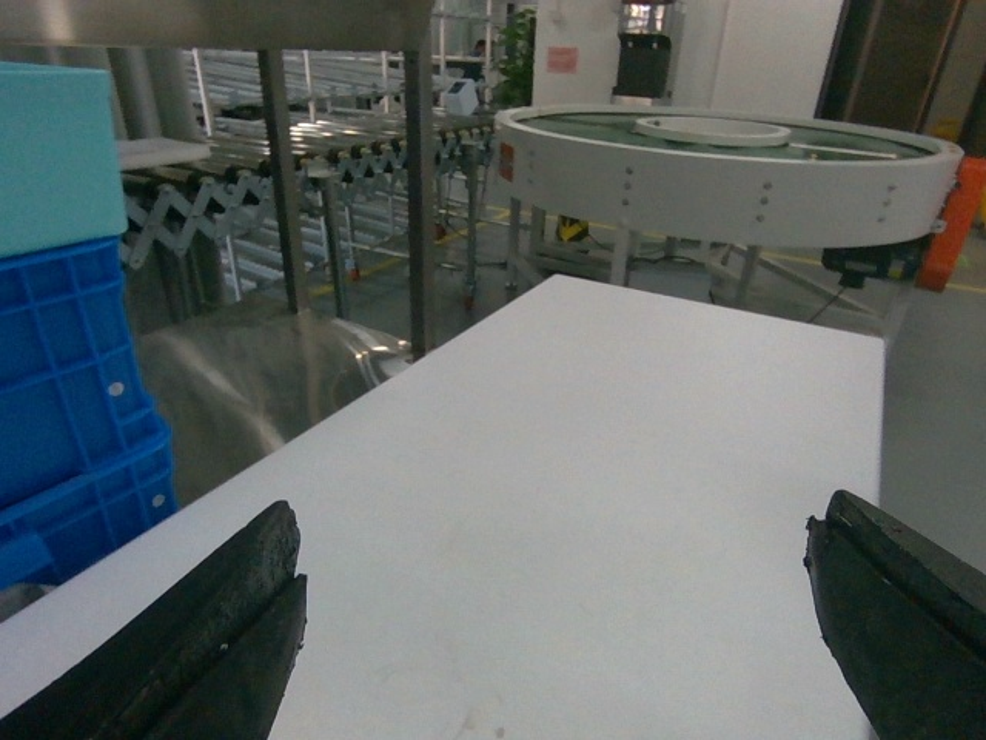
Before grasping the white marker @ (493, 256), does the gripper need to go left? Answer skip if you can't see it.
skip
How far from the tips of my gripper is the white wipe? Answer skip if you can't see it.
skip
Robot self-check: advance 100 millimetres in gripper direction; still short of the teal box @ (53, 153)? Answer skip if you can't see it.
Yes.
